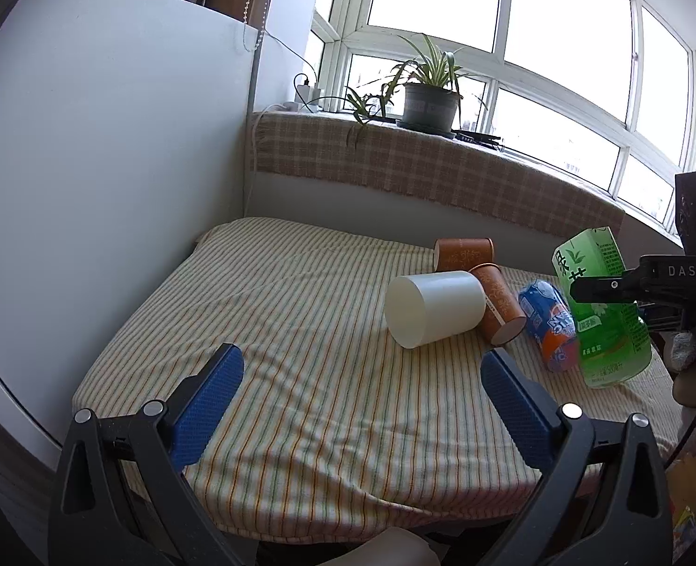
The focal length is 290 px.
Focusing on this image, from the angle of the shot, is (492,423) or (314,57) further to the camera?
(314,57)

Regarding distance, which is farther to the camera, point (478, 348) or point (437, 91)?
point (437, 91)

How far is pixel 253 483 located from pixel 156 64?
0.465m

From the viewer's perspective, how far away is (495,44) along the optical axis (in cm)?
82.8

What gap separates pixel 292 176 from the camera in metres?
0.575

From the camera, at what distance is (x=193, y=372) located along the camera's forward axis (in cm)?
22.4

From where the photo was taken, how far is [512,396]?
7.7cm

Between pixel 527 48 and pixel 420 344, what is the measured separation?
4.862ft

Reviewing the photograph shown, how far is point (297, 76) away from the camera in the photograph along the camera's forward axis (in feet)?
2.031

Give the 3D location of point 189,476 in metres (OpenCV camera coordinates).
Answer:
(-0.113, 0.138, 0.147)

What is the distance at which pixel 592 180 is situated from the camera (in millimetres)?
1067

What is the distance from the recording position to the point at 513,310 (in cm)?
28.1

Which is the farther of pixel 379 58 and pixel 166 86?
pixel 379 58

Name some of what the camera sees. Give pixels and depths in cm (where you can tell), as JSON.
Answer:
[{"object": "white cup", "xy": [433, 308], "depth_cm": 25.6}, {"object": "checked windowsill cloth", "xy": [429, 167], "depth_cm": 52.2}, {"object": "white cabinet", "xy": [101, 158]}, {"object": "striped tablecloth", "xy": [274, 327], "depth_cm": 28.8}]

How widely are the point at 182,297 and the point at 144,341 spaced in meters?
0.080

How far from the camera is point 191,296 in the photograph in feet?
1.002

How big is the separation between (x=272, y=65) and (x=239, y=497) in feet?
2.421

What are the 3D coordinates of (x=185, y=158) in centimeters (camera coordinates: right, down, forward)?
(-26.3, -19.4, 37.8)
